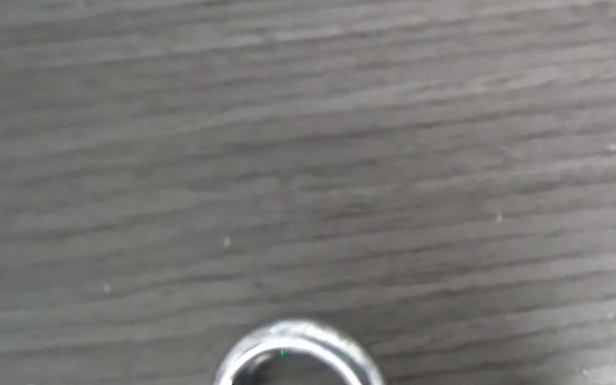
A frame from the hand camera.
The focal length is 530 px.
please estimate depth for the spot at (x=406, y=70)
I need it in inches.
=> About 3.3 inches.
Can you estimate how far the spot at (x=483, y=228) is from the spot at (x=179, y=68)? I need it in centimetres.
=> About 5.3 centimetres.
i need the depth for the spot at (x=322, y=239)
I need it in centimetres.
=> About 9.1 centimetres.
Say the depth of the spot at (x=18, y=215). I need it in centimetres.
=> About 10.3 centimetres.
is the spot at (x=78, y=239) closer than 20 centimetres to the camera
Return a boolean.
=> True
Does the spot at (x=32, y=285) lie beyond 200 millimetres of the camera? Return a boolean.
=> False
